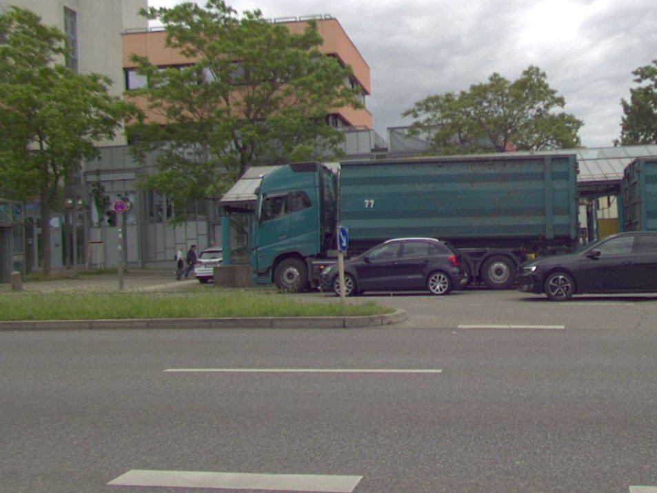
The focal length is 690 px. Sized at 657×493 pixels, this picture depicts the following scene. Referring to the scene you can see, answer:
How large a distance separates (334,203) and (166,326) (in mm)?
9969

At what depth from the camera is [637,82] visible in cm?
6603

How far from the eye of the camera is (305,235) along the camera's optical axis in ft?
69.2

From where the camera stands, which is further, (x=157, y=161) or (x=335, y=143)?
(x=157, y=161)

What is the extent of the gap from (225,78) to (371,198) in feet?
55.7

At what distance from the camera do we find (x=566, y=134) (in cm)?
3118

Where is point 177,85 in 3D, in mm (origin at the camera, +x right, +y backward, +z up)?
(-6797, -32973, 7286)

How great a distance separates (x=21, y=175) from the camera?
106 ft

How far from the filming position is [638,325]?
921 centimetres

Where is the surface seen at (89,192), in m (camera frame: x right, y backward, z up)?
(-14.25, -44.92, 3.30)

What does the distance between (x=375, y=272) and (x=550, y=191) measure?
5.75 meters

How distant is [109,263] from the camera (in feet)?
146

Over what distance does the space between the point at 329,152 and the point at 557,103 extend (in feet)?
46.8

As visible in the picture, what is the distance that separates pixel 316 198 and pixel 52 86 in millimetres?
17883

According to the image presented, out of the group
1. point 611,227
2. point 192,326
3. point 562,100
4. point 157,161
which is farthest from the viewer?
point 157,161

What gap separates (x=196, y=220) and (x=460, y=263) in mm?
28193

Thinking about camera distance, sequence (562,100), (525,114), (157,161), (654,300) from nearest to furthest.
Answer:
(654,300) → (525,114) → (562,100) → (157,161)

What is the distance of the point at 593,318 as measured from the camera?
10.1 metres

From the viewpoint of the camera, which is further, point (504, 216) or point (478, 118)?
point (478, 118)

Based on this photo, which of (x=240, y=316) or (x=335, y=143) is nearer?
(x=240, y=316)

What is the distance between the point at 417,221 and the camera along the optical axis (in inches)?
795

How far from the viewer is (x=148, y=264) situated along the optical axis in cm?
4352

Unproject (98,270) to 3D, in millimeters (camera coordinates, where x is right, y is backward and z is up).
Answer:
(-12036, -39429, -1175)
